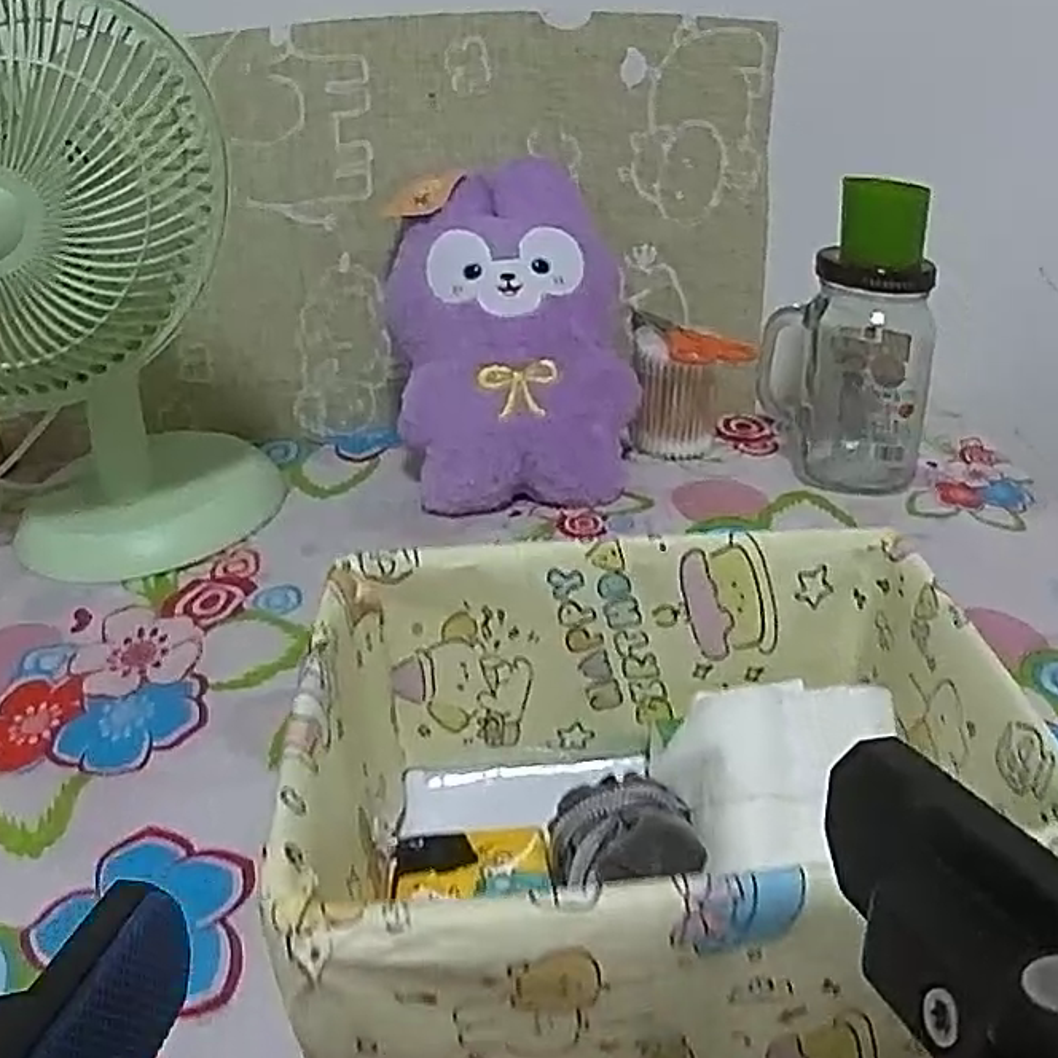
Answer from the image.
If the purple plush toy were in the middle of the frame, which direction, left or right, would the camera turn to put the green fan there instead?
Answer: left
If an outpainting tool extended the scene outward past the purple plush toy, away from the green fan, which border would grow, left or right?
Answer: right
